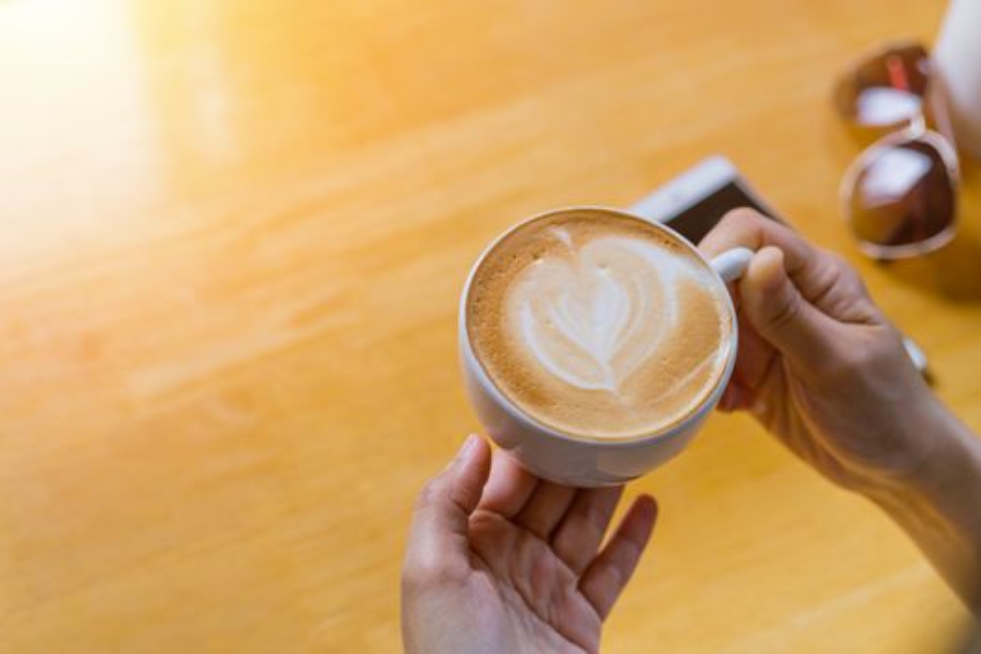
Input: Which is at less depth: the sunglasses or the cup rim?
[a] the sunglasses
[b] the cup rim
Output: [b]
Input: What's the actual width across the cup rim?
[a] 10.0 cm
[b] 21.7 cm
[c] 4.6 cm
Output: [a]
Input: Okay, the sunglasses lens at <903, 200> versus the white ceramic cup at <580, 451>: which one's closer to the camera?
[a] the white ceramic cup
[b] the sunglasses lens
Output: [a]
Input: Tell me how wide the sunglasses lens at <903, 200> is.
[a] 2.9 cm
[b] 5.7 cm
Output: [b]
